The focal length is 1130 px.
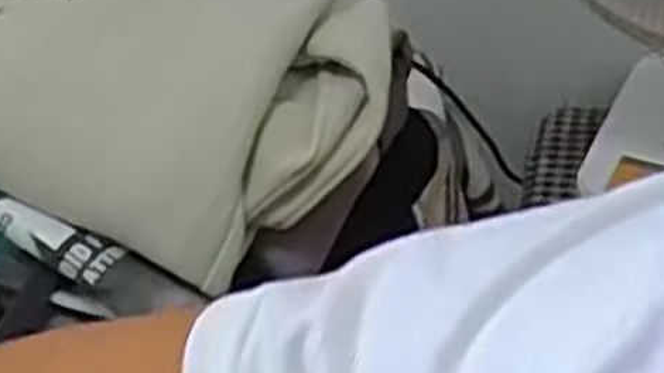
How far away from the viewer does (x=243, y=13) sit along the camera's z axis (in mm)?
617

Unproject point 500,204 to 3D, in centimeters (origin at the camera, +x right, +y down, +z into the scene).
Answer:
(17.0, 1.8, 113.4)

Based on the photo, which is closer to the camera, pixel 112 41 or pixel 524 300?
pixel 524 300

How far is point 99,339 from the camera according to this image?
12.88 inches

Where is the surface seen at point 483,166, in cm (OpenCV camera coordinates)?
(14.7, -2.0, 109.3)

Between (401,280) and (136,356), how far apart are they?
8.7cm

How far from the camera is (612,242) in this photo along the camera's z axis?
0.246 meters

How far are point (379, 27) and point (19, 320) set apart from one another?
0.256 m

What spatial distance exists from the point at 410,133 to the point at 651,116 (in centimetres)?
31.7

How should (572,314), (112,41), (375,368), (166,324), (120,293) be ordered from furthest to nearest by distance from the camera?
(112,41)
(120,293)
(166,324)
(375,368)
(572,314)

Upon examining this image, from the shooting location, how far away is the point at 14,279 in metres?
0.602

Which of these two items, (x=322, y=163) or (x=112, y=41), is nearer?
(x=322, y=163)

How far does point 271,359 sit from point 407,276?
0.040m

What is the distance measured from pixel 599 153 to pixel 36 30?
0.531 m

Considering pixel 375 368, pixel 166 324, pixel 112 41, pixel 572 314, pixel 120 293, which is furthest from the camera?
pixel 112 41

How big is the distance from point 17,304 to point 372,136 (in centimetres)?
21.4

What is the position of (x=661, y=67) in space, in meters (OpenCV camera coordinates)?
(0.263, -0.095, 0.897)

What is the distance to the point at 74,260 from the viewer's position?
575 millimetres

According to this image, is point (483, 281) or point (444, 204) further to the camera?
point (444, 204)

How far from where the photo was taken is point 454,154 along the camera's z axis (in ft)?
3.402

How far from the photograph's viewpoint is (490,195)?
3.612 feet

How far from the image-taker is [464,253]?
0.906ft

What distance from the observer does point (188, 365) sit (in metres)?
0.297
